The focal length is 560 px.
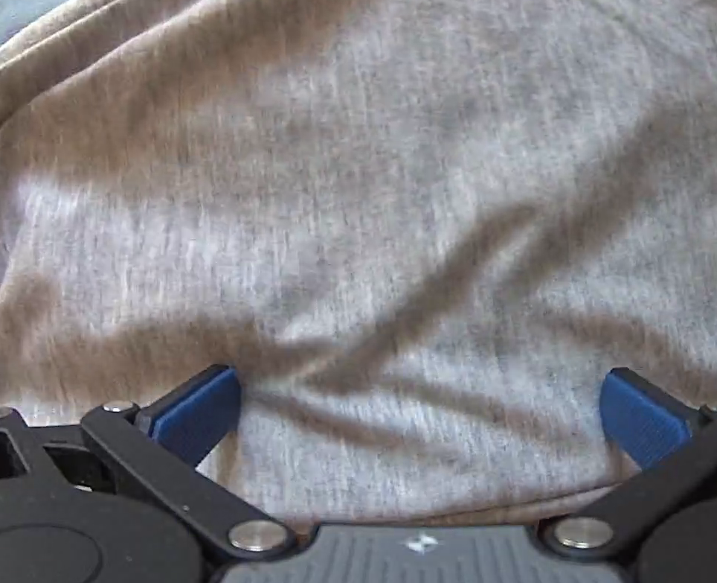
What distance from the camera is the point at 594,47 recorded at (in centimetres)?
15.0

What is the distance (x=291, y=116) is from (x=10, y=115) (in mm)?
105

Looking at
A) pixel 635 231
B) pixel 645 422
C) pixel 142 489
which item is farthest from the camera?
pixel 635 231

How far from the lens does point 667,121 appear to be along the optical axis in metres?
0.145

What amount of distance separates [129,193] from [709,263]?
17.9 cm

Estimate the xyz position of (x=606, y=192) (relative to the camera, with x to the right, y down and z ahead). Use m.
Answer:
(0.071, -0.028, 0.146)

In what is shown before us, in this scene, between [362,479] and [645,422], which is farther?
[362,479]

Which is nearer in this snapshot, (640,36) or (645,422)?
(645,422)

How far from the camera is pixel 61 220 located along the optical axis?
16.0 centimetres

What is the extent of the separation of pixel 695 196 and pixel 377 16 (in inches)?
4.47

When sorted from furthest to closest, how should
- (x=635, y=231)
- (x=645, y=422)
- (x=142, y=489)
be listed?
(x=635, y=231) > (x=645, y=422) > (x=142, y=489)

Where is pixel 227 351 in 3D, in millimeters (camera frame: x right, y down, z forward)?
(-37, 17, 154)

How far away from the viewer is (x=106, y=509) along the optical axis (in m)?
0.064

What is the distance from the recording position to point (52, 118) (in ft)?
0.530

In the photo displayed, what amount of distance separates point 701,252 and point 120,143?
18.3 centimetres

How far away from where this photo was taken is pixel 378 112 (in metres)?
0.154

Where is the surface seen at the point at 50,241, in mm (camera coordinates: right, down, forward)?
(-100, -14, 159)

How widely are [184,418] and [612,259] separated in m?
0.120

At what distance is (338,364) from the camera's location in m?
0.151

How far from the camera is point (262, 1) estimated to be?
0.156 meters

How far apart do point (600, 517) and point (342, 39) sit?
147 millimetres

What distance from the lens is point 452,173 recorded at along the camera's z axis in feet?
0.496

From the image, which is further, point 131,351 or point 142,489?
point 131,351
